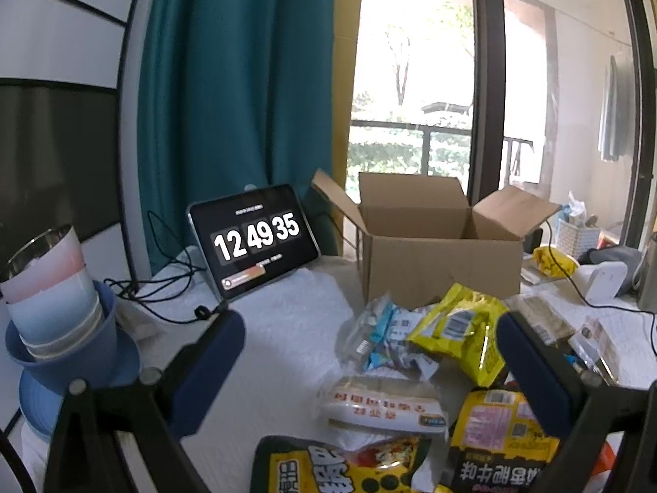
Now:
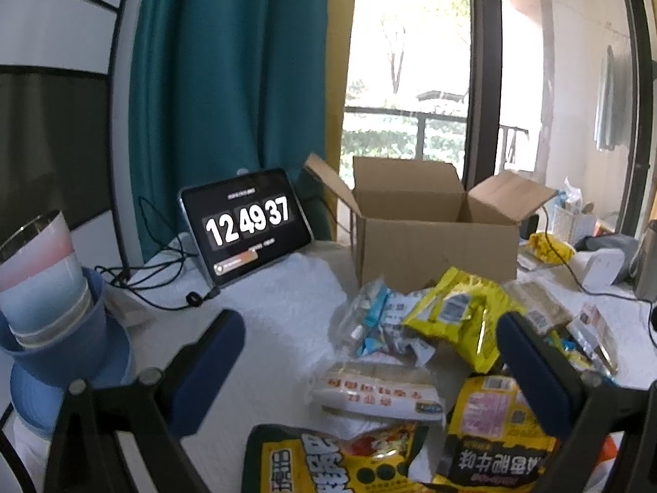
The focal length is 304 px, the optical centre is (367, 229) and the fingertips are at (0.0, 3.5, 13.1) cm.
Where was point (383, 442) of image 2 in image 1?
[387, 454]
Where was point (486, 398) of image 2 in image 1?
[488, 411]
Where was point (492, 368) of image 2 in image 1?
[494, 382]
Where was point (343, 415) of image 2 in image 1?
[349, 428]
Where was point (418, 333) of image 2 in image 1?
[422, 349]
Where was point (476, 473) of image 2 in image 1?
[477, 483]
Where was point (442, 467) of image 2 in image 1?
[444, 478]
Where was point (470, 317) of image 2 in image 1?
[473, 333]
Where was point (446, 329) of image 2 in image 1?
[450, 345]
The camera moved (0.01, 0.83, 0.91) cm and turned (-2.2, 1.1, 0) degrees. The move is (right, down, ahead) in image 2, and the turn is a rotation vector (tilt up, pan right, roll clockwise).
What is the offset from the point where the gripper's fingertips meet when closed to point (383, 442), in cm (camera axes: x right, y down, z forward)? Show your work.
Same point in image 1: (387, 454)
Lens distortion: too large to triangulate
Depth by eye ≈ 20.6 cm
Right of the camera ≈ 1.3 cm
Down from the camera ≈ 17.7 cm
Offset = (right, down, depth) − fingertips = (1.3, 17.7, 20.6) − (0.0, 3.5, 13.1) = (1.3, 14.2, 7.5) cm
Would the fingertips close on that exact spot? no
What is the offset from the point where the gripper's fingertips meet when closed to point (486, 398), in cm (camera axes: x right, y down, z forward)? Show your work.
Same point in image 1: (488, 411)
Lens distortion: too large to triangulate
Depth by eye ≈ 23.2 cm
Right of the camera ≈ 10.9 cm
Down from the camera ≈ 15.4 cm
Offset = (right, down, depth) − fingertips = (10.9, 15.4, 23.2) − (0.0, 3.5, 13.1) = (10.9, 11.9, 10.1) cm
Would the fingertips close on that exact spot? no
